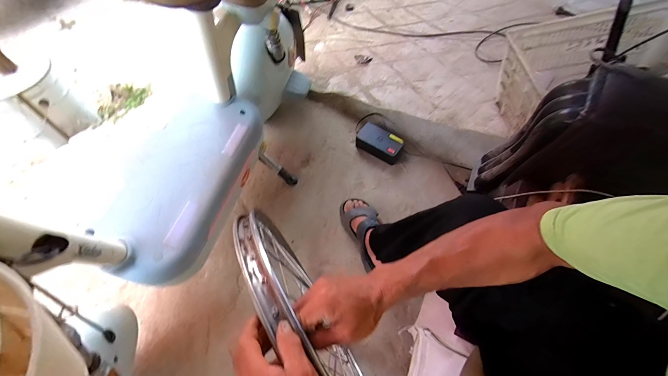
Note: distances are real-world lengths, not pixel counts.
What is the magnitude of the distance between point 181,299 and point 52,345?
0.65m

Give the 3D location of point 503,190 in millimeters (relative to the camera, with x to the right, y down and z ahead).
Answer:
(403, 5, 679)

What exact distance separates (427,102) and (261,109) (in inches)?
22.66

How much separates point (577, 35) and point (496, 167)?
1.836 ft

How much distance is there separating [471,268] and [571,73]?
0.85 metres

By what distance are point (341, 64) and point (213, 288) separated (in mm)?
986

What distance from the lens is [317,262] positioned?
0.89 m

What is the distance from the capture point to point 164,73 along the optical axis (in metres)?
1.25

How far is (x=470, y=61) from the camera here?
107.9 cm

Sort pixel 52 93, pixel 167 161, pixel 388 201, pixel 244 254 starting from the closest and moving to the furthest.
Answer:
pixel 244 254 < pixel 167 161 < pixel 388 201 < pixel 52 93

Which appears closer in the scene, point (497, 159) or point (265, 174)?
point (497, 159)

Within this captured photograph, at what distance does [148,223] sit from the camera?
61.0 centimetres

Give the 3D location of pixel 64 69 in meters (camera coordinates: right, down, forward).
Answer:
(-1.442, -0.630, 1.529)

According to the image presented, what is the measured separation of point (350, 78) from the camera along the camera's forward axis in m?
1.17

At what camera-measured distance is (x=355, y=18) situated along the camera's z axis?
4.803ft

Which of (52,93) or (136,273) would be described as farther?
(52,93)

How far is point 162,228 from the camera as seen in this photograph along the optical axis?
609mm

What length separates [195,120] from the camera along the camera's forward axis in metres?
0.74

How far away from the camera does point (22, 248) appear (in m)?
0.36

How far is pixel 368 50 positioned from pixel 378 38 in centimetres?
9.8

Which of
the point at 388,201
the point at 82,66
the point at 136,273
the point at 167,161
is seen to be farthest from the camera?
the point at 82,66

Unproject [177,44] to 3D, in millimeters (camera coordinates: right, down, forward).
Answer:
(-786, -720, 1436)

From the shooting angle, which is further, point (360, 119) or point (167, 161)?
point (360, 119)
